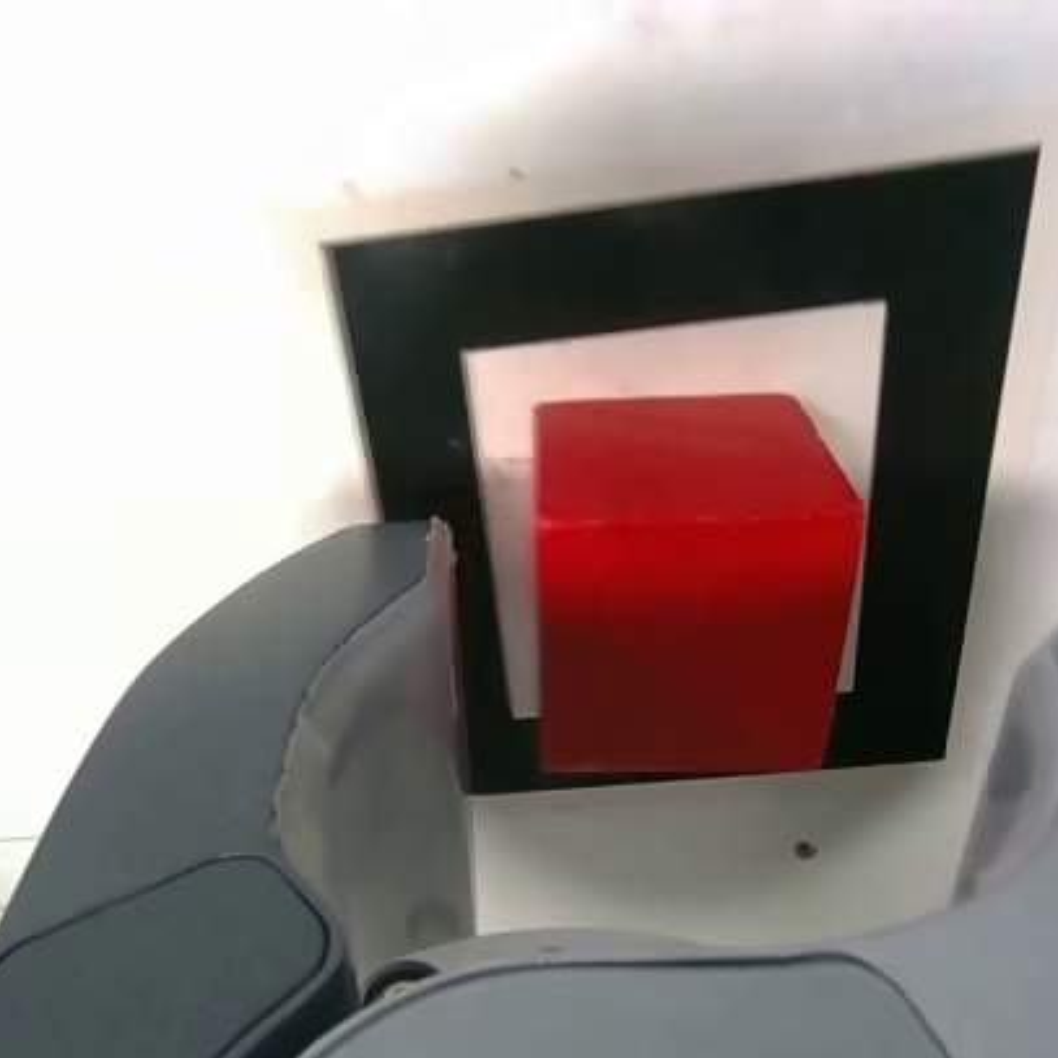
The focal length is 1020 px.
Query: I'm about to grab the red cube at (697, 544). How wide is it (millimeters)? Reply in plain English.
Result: The breadth of the red cube at (697, 544) is about 38 millimeters.
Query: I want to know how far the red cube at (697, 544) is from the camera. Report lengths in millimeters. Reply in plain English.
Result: Relative to the camera, the red cube at (697, 544) sits at a depth of 122 millimeters.
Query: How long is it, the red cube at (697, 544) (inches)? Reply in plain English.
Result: Based on the photo, the length of the red cube at (697, 544) is estimated at 2.1 inches.
